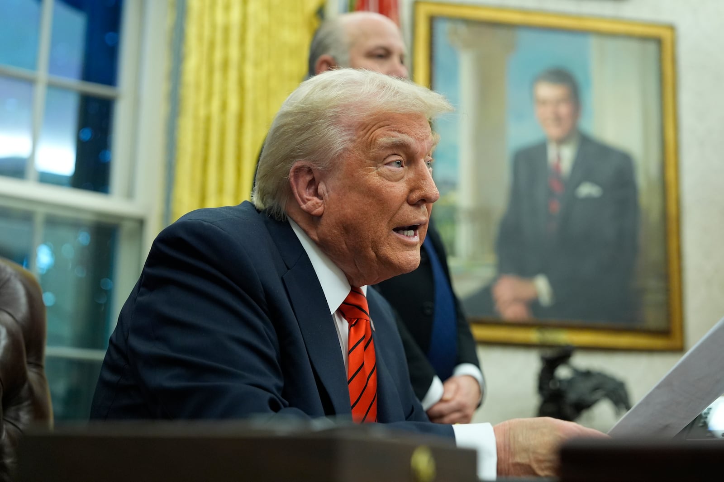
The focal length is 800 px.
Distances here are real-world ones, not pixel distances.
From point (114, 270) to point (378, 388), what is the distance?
2.78 meters

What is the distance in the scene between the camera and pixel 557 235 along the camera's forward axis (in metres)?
5.05

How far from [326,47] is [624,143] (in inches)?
114

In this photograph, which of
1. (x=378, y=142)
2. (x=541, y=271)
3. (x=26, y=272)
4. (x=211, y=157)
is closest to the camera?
(x=378, y=142)

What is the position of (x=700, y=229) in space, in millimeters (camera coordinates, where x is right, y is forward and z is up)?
(2218, 5254, 76)

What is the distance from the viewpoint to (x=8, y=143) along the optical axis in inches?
157

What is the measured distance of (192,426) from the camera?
91cm

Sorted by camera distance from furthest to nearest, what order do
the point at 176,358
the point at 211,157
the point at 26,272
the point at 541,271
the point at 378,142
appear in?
the point at 541,271 → the point at 211,157 → the point at 26,272 → the point at 378,142 → the point at 176,358

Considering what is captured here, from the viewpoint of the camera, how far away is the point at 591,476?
0.72 meters

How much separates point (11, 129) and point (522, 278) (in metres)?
3.01

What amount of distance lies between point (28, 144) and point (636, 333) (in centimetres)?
367

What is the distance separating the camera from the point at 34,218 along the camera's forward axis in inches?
155

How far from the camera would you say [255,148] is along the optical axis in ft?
13.7

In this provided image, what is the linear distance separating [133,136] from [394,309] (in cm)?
246

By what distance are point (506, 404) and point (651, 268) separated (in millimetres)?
1294

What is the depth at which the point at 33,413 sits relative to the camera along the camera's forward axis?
2.06m

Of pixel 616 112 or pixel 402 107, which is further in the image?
pixel 616 112

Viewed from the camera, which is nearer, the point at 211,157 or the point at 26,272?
the point at 26,272

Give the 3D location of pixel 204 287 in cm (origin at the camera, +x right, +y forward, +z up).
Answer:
(-29, 150, -9)

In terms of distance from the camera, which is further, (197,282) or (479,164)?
(479,164)

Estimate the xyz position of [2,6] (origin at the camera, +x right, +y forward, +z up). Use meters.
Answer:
(-1.83, 4.08, 1.19)

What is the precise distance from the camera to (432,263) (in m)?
2.68

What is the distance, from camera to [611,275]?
16.6 feet
